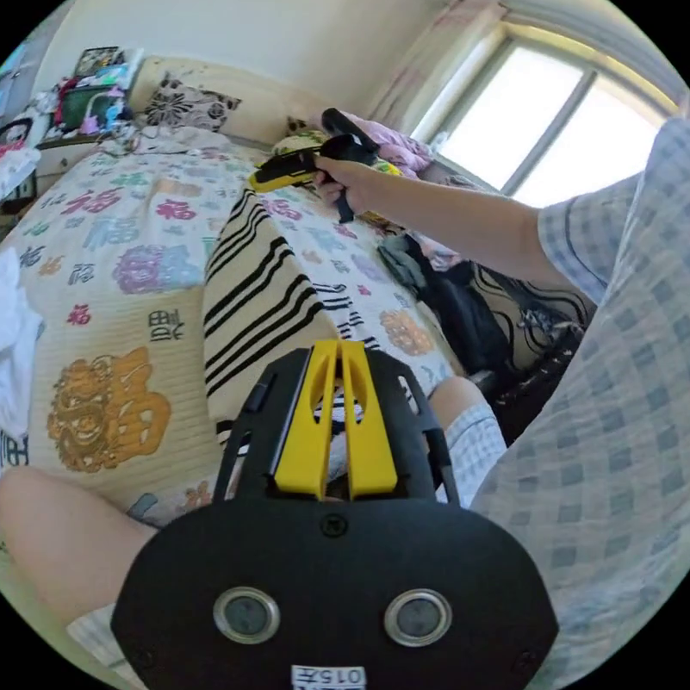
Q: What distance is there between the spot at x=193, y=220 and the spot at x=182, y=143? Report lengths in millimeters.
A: Roughly 1178 mm
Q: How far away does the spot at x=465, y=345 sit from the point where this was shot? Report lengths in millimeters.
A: Roughly 837 mm
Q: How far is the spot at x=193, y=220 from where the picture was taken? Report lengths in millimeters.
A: Roughly 648 mm
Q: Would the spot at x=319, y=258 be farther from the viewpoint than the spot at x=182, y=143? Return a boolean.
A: False
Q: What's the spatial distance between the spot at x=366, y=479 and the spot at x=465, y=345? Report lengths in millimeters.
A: Roughly 893 mm
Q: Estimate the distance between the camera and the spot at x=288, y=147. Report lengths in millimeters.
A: Roughly 1359 mm
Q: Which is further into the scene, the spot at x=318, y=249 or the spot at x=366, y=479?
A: The spot at x=318, y=249
